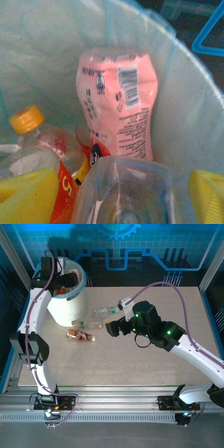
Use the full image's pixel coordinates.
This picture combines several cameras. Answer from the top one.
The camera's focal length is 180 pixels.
**If I'm looking through this camera, how far away is the bin seen at (213, 121)? [centimeters] Number only.**
12.0

**Less than 30cm between the lens and the point at (106, 10)? Return a boolean.**
True

**More than 34cm between the camera and the point at (63, 61)? Return a boolean.**
False

**How far does the bin seen at (213, 121) sit from the point at (106, 10)? [centimeters] Number only.**
11.9

**Which of these two is further from the camera: the point at (8, 147), the point at (114, 84)?**
point at (8, 147)

